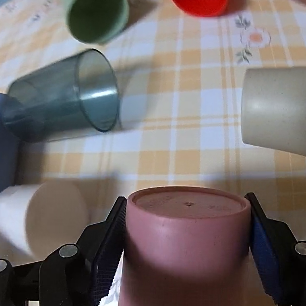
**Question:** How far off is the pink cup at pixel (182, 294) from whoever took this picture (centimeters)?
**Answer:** Close to 8.3 centimeters.

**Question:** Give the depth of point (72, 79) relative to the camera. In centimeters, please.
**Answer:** Close to 16.7 centimeters.

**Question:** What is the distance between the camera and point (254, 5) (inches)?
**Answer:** I'd say 9.0 inches.

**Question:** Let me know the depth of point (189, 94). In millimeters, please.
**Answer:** It's 212 millimeters away.

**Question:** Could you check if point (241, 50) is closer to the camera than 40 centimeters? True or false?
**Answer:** True.

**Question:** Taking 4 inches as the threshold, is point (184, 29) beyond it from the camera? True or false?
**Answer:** True.

